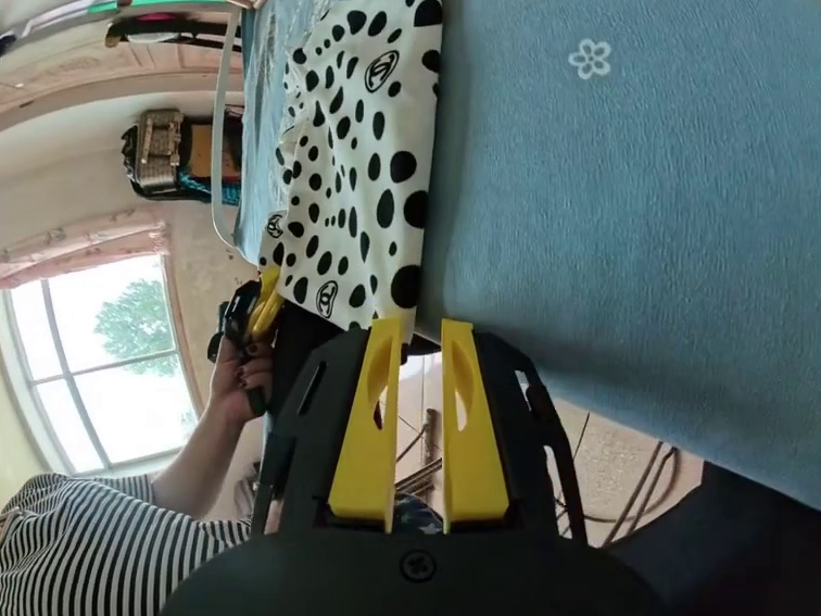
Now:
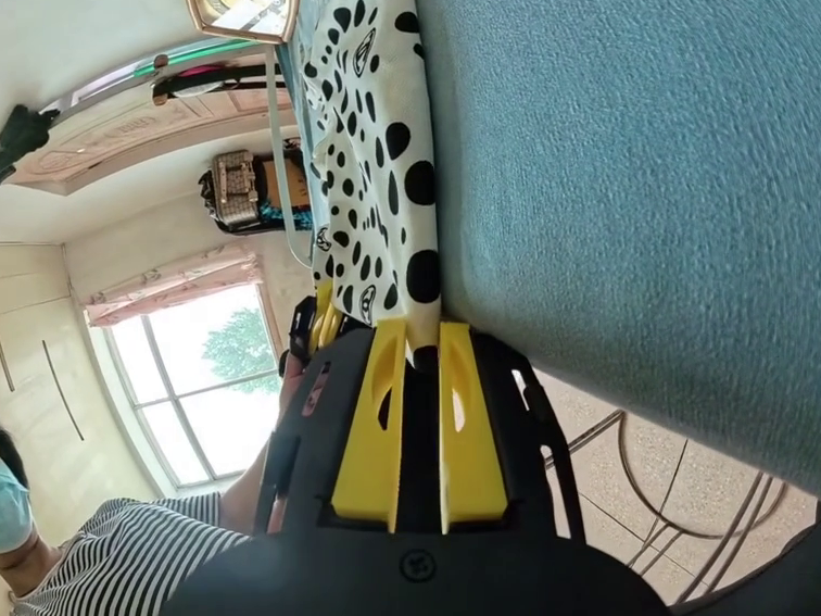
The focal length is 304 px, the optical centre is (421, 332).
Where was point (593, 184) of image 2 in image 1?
[567, 257]
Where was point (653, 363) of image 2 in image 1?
[587, 370]
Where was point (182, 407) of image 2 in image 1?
[77, 387]
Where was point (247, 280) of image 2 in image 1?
[152, 250]
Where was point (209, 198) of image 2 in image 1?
[129, 156]
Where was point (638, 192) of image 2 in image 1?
[595, 271]
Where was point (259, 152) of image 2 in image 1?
[190, 114]
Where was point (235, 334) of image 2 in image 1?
[129, 307]
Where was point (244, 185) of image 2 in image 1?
[168, 147]
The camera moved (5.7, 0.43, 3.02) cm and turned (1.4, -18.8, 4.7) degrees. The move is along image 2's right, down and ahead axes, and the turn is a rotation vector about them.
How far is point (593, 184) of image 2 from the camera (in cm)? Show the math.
In image 1: (567, 257)
Lens distortion: too large to triangulate
Depth ~ 8.0 cm
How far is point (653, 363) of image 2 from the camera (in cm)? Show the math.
In image 1: (587, 370)
Lens distortion: too large to triangulate
Depth ~ 7.6 cm
